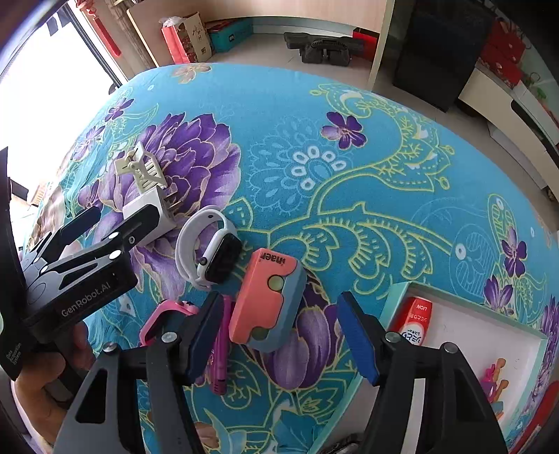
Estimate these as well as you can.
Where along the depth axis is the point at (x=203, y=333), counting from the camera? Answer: 8.3 cm
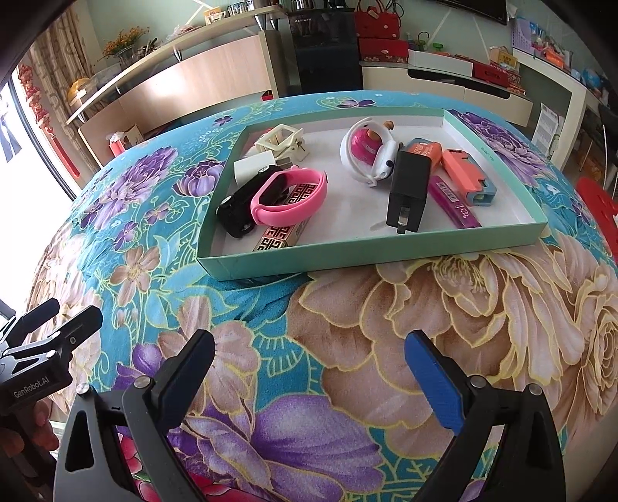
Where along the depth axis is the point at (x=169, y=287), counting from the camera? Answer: 17.8 cm
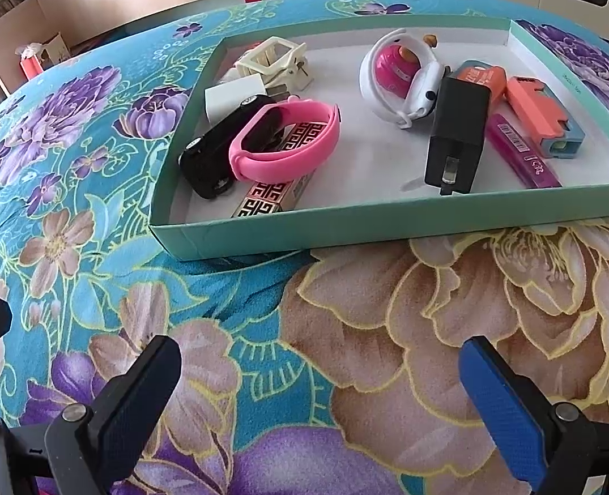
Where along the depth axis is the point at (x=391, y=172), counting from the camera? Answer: 18.7 cm
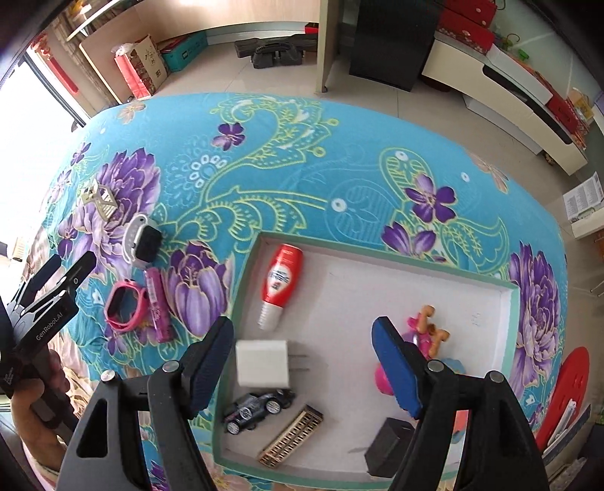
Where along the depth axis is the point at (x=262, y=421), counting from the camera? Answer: 17.9 cm
